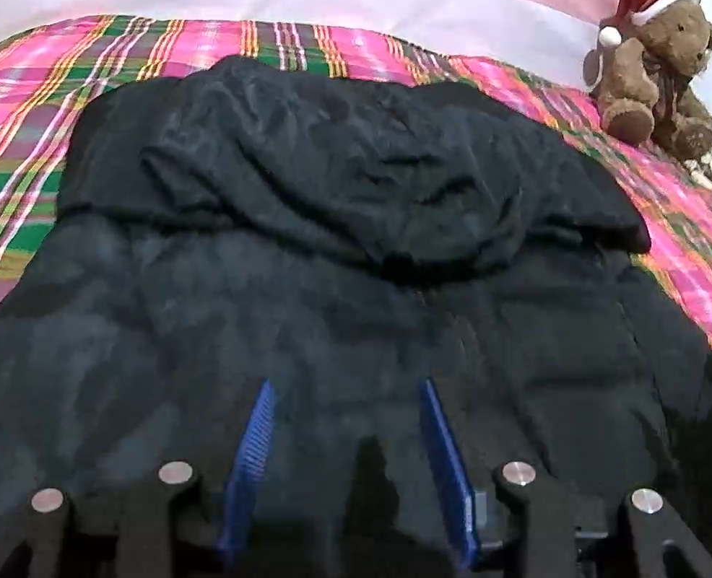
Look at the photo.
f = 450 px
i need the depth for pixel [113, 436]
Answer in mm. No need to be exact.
143
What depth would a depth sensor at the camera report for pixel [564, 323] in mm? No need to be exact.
250
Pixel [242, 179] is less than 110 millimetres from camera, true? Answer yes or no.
No
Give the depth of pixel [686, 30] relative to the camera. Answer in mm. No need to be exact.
627
